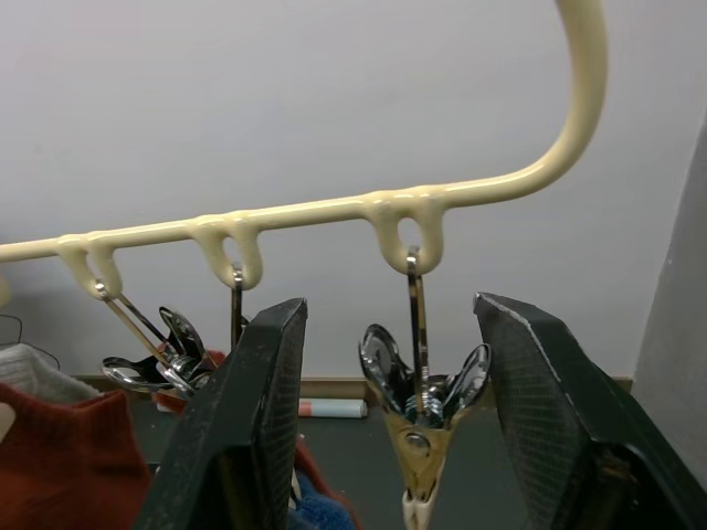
what is distance of the spot at pixel x=538, y=324 to the camera
(in cm) Round it.
8 cm.
Which is the more distant of the spot at pixel x=536, y=360 and the spot at pixel x=661, y=303?
The spot at pixel x=661, y=303.
Does the spot at pixel x=467, y=398 lie beyond 4 cm of the camera? Reply YES or NO.
YES.
What's the depth to the spot at pixel x=243, y=399, in cm? Round it.
6 cm.
What's the distance to the spot at pixel x=529, y=347 from the camera position, in cm? Round it.
8 cm.
